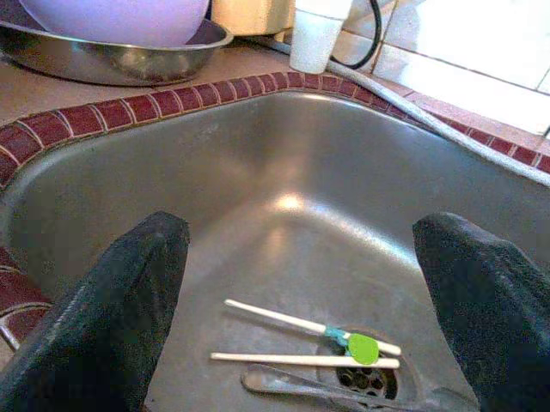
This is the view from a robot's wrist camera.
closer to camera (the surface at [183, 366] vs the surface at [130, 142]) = surface at [130, 142]
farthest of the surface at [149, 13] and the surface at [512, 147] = surface at [512, 147]
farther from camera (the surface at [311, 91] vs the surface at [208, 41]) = surface at [311, 91]
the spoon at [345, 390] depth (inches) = 9.8
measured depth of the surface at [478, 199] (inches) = 11.8
